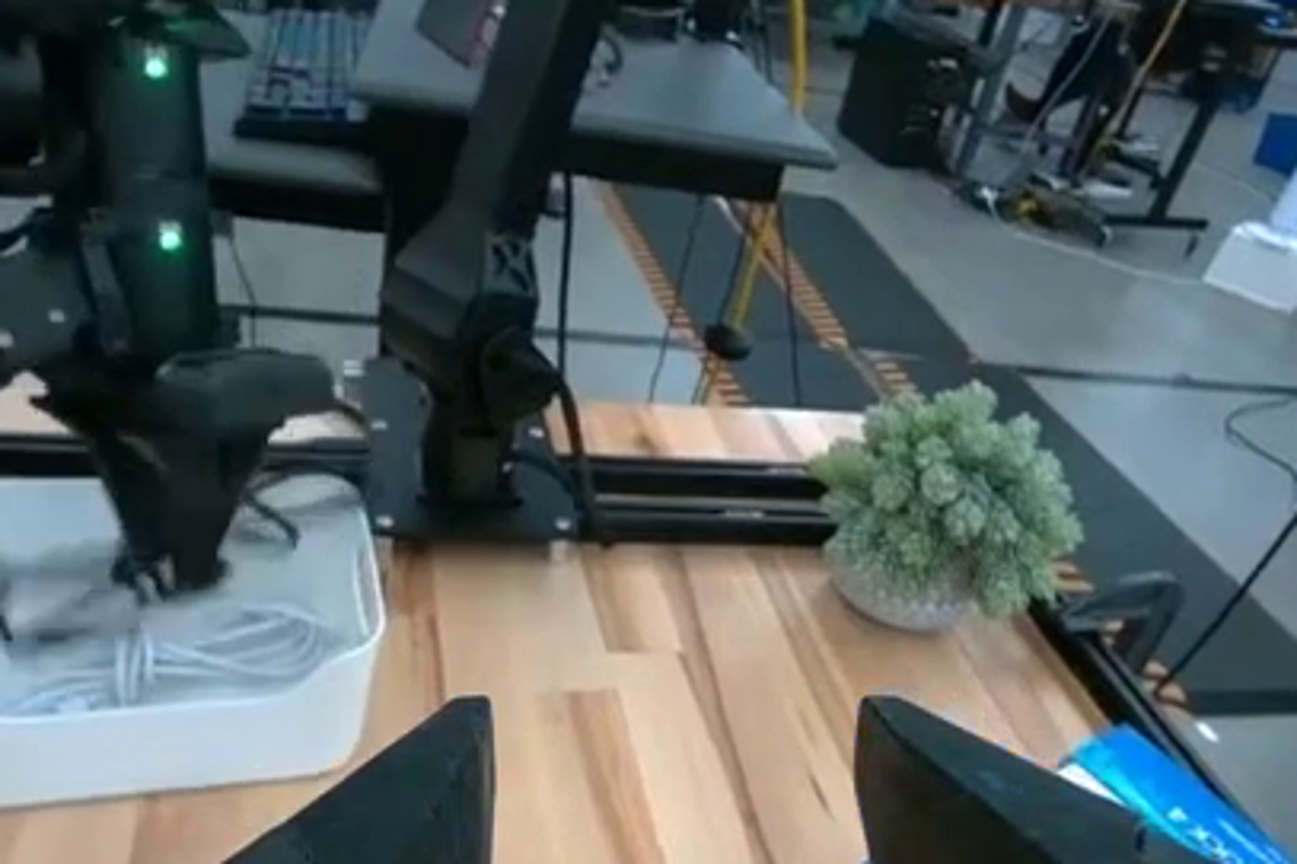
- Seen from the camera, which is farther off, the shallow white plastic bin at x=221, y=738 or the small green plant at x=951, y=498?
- The small green plant is farther.
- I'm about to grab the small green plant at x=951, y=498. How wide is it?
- The small green plant at x=951, y=498: about 13.0 cm.
